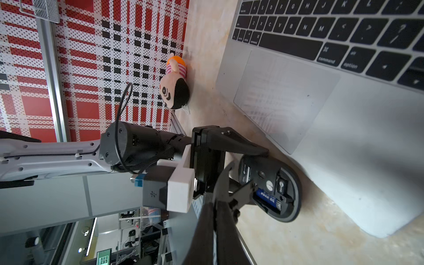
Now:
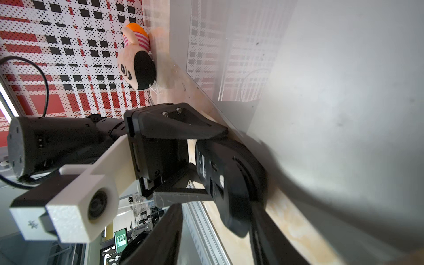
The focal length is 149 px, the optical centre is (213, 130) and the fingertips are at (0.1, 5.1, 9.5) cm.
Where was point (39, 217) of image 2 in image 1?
[159, 189]
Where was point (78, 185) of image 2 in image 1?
[180, 174]
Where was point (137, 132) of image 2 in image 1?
[202, 144]
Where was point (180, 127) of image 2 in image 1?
[237, 144]
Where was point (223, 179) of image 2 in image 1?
[271, 183]
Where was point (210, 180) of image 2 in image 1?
[253, 185]
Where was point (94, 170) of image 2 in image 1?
[183, 165]
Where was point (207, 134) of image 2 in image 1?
[255, 152]
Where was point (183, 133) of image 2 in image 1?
[238, 149]
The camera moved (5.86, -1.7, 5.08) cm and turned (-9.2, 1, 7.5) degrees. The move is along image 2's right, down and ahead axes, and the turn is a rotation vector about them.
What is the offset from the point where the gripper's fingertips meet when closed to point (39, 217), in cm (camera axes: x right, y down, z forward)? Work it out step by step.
Match in image 1: (159, 189)
Lens distortion: small
Without the rotation = (159, 189) rotated by (9.2, -1, -7.5) degrees = (165, 169)
Shift in x = 165 - 39 = 126 px
Pixels from centre = 165 - 213 = -48 px
Depth = (focal length * move right - pixels from centre * move ahead) / shift = (149 * 5.86 - (-48) * 5.08) / 126 = (873.14 - (-243.84)) / 126 = 1116.98 / 126 = 8.9 cm
Right of the camera ≈ -10.4 cm
Down from the camera ≈ 4.9 cm
From the fingertips = (right, down, depth) - fingertips = (-10.4, 4.9, 8.9) - (0.1, 5.1, 9.5) = (-10.5, -0.2, -0.6) cm
Between the fingers? no
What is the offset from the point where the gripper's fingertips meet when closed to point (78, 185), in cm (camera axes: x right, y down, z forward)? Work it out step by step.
Match in image 1: (180, 174)
Lens distortion: small
Without the rotation = (180, 174) rotated by (9.2, -1, -7.5) degrees = (183, 153)
Shift in x = 183 - 78 = 105 px
Pixels from centre = 183 - 213 = -30 px
Depth = (focal length * move right - pixels from centre * move ahead) / shift = (149 * 5.86 - (-30) * 5.08) / 105 = (873.14 - (-152.4)) / 105 = 1025.54 / 105 = 9.8 cm
Right of the camera ≈ -9.0 cm
Down from the camera ≈ 3.4 cm
From the fingertips = (right, down, depth) - fingertips = (-9.0, 3.4, 9.8) - (0.1, 5.1, 9.5) = (-9.1, -1.7, 0.3) cm
Between the fingers? no
